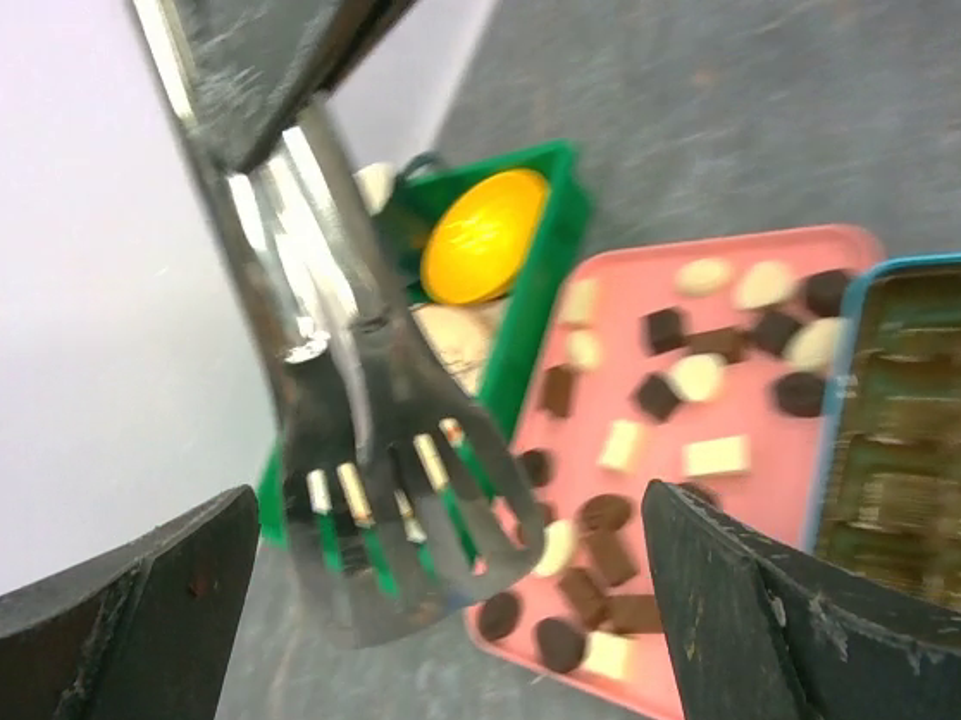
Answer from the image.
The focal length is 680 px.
If you counted objects on each side of the photo's vertical midline, which side's count, left or right, would include the pink tray located at (767,498)? right
Going by the picture, should the pink tray located at (767,498) be shifted right or left to make it less off-centre? left
